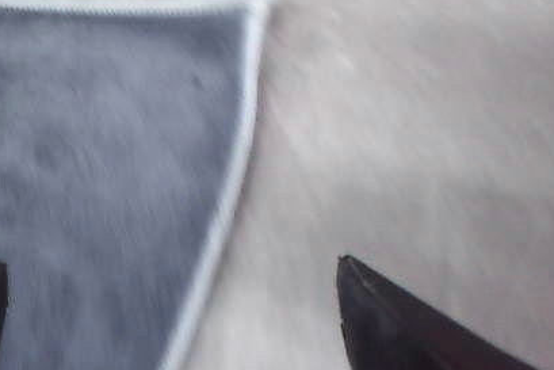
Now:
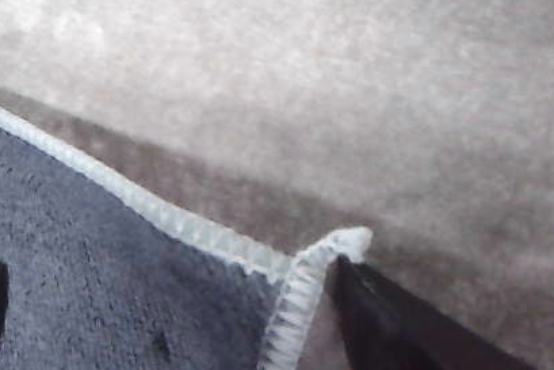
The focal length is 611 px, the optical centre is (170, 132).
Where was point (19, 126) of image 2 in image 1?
[109, 11]
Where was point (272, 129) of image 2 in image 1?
out of view
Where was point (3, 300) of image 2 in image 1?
on the gripper
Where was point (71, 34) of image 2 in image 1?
out of view
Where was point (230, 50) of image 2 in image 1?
out of view
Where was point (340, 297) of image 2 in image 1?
on the gripper
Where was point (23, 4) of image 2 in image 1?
out of view
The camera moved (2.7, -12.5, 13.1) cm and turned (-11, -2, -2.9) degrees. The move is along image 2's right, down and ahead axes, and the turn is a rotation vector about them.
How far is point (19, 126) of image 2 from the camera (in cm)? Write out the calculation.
In image 1: (109, 11)
Lens distortion: small
With the camera's turn undone = (109, 11) rotated by (11, 2, 2.9) degrees = (137, -119)
Parallax in y = -119 - 126 = -245 px
Pixels from centre = -119 - 132 = -251 px
Depth = (focal length * move down - pixels from centre * move ahead) / parallax = (611 * (-12.5) - (-251) * 13.1) / (-245) = (-7637.5 - (-3288.1)) / (-245) = -4349.4 / (-245) = 17.8 cm
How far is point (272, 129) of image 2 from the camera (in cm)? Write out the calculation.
In image 1: out of view, so can't triangulate
Depth ≈ 14.4 cm
